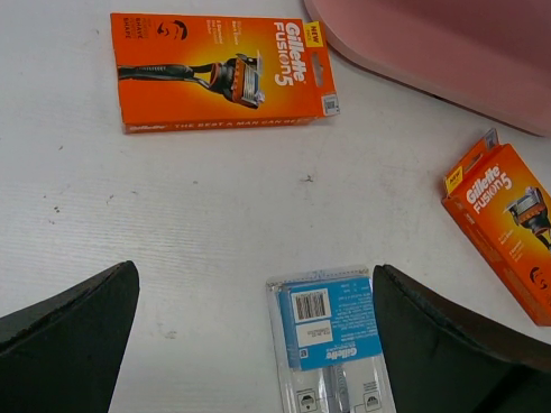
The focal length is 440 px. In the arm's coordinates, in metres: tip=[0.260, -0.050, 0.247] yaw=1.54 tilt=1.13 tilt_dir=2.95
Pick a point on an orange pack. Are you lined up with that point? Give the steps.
Orange pack: at (496, 201)
Spot straight below the gripper: (182, 300)
Error right in the picture ≈ 0.312 m
Error up in the picture ≈ 0.106 m
Picture right, in the arm's axes = (cos(yaw), sin(yaw)) = (cos(1.54), sin(1.54)) = (0.031, 1.000)
Picture up, in the arm's axes = (-sin(yaw), cos(yaw)) = (-1.000, 0.031)
Move = error right · picture right + error up · picture up = 0.312 · (0.031, 1.000) + 0.106 · (-1.000, 0.031) = (-0.096, 0.315) m
Target = tip + move = (0.260, -0.050) + (-0.096, 0.315) = (0.164, 0.265) m
Distance to move = √((-0.096)² + 0.315²) = 0.329 m
Lined up (within 0.02 m)? 0.329 ≥ 0.02, so no
